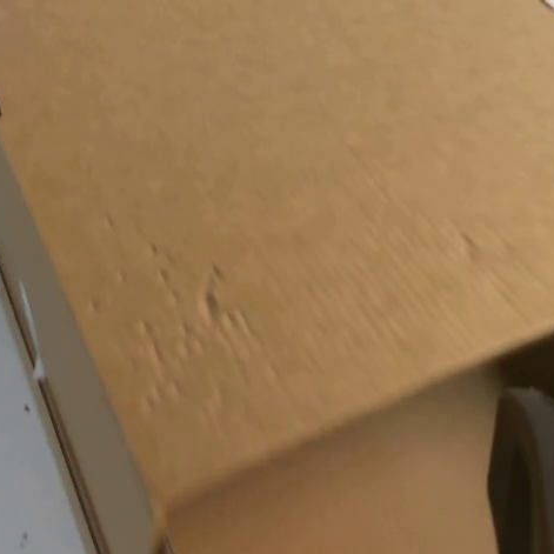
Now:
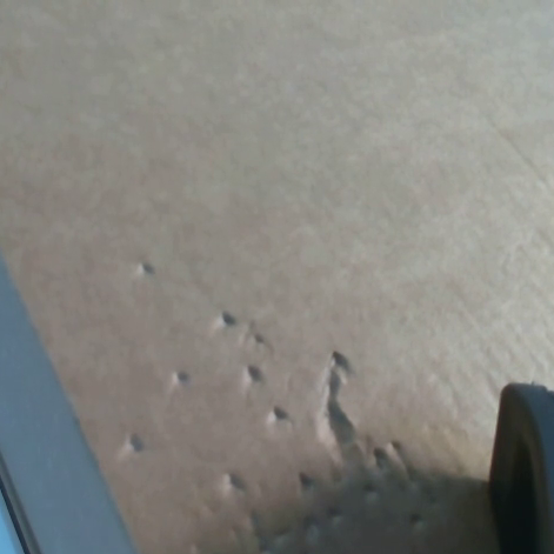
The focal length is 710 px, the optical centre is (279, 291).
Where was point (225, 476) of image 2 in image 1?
[140, 322]
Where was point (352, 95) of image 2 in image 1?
[253, 136]
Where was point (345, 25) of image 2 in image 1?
[257, 95]
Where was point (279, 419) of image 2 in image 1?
[177, 299]
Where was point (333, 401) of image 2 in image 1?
[210, 292]
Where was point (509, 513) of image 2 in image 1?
on the gripper
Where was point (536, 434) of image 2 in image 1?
on the gripper
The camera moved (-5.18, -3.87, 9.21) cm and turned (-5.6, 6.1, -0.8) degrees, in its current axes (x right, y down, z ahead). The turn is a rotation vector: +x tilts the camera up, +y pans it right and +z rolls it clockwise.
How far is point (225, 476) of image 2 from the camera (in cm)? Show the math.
Same point in image 1: (140, 322)
Lens distortion: small
Without the rotation = (140, 322) rotated by (5.6, -6.1, 0.8) degrees = (59, 250)
Parallax in y = 250 - 476 = -226 px
Pixels from centre = 250 - 291 = -41 px
Depth = (focal length × move down - pixels from centre × move ahead) / parallax = (710 × (-3.87) - (-41) × 9.21) / (-226) = (-2747.7 - (-377.61)) / (-226) = -2370.09 / (-226) = 10.5 cm
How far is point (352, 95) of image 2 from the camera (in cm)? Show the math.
Same point in image 1: (253, 136)
Lens distortion: small
Without the rotation = (253, 136) rotated by (5.6, -6.1, 0.8) degrees = (178, 59)
Parallax in x = 178 - 352 = -174 px
Pixels from centre = 178 - 279 = -101 px
Depth = (focal length × move right - pixels from centre × move ahead) / parallax = (710 × (-5.18) - (-101) × 9.21) / (-174) = (-3677.8 - (-930.21)) / (-174) = -2747.59 / (-174) = 15.8 cm
